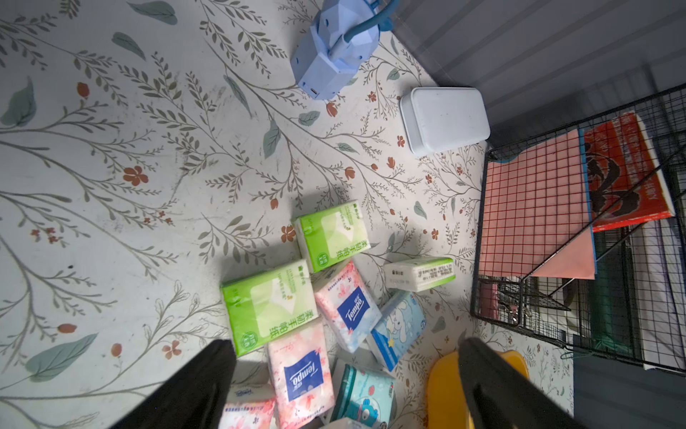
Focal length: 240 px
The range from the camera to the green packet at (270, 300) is 200 mm.
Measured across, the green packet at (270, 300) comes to 70 mm.
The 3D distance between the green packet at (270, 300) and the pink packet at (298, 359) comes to 56 mm.
